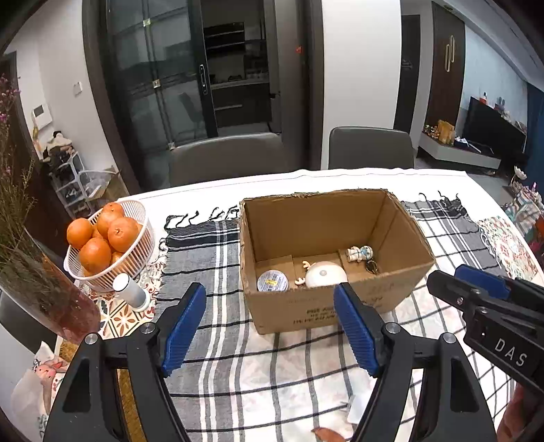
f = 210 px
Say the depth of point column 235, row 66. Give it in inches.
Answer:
The depth is 107.4 in.
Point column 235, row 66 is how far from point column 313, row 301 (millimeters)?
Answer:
Roughly 3636 mm in a straight line.
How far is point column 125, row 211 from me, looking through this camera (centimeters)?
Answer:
48.0 cm or so.
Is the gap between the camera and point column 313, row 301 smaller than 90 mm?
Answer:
nope
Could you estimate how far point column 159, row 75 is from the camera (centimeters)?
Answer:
104.6 cm or so.
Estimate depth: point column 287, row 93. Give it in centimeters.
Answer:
Depth: 137.2 cm.
